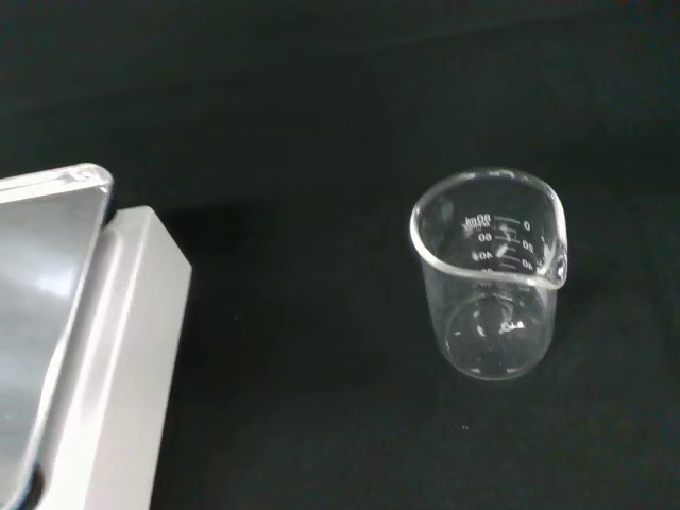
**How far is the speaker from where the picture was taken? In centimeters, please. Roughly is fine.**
Not found

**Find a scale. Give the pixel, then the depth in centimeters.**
(73, 352), 24 cm

